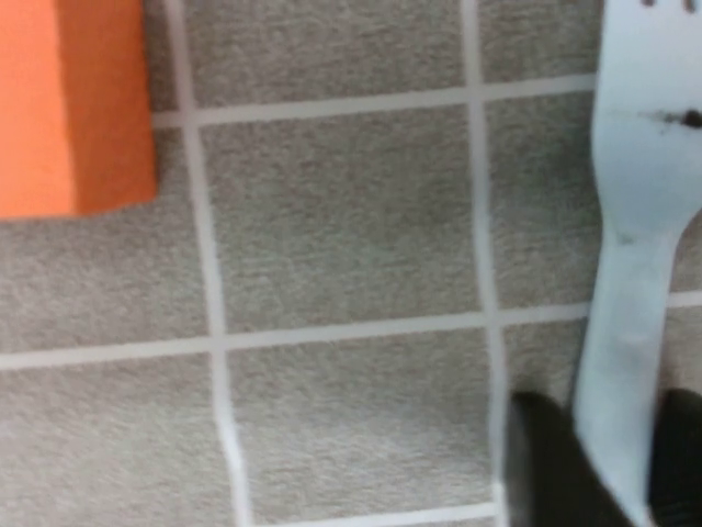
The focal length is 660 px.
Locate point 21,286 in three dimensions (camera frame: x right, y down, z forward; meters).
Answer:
(-0.059, 0.002, 0.122)

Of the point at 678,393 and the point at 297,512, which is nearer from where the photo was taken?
the point at 678,393

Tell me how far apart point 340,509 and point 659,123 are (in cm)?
9.0

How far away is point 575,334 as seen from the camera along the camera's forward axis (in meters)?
0.121

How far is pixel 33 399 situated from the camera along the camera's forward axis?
0.125 meters

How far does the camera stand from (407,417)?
12.7 centimetres

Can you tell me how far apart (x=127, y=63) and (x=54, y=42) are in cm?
2.3

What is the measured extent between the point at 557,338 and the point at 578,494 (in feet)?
0.153

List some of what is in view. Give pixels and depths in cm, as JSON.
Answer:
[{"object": "fork", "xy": [631, 275], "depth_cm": 11.5}]

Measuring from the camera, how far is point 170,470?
128 millimetres

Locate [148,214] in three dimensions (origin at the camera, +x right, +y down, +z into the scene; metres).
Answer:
(-0.036, -0.011, 0.120)

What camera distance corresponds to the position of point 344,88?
0.117 metres

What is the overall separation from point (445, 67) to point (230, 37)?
0.038 metres

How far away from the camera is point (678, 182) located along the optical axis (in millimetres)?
112

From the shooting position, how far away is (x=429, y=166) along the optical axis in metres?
0.119

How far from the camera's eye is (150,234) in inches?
4.74
